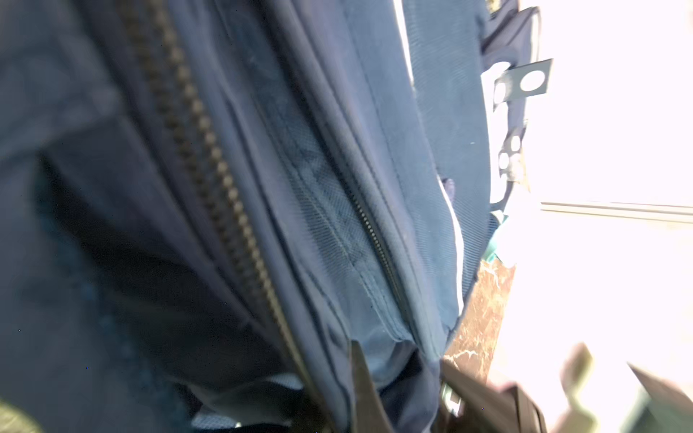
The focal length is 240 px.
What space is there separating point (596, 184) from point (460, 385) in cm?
75.9

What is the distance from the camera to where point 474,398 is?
178 mm

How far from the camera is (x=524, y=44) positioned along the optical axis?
20.7cm

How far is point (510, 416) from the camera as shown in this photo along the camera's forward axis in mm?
175

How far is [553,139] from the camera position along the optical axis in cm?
57.9

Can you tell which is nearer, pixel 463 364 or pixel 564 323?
pixel 463 364

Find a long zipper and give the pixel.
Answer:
[209, 179]

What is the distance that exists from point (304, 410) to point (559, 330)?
84.7 cm

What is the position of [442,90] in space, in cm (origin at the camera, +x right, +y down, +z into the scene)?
(5.6, -6.3, 13.0)

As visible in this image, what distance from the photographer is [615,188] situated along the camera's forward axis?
616 mm

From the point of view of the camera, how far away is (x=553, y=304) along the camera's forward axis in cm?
65.9

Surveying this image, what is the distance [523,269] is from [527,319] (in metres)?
0.138

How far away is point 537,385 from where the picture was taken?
0.606 meters

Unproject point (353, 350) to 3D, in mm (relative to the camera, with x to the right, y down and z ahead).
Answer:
(6, 43, 83)

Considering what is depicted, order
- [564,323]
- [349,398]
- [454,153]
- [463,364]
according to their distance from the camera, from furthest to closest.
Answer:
[564,323]
[463,364]
[454,153]
[349,398]

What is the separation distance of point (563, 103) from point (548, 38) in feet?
0.479

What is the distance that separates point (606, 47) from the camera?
15.83 inches

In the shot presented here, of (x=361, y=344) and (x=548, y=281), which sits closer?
(x=361, y=344)
